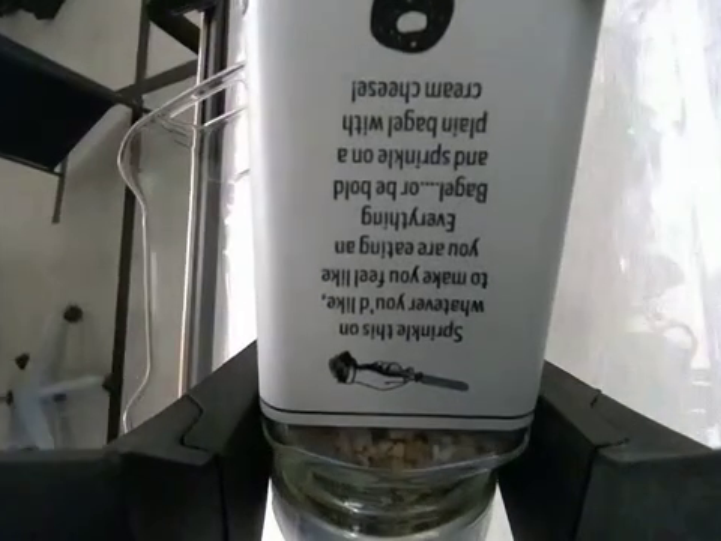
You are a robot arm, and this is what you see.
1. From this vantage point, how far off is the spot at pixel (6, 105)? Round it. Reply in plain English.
147 centimeters, roughly.
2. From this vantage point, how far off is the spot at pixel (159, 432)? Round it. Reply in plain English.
6 centimeters, roughly.
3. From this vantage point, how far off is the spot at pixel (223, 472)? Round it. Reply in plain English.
6 centimeters, roughly.
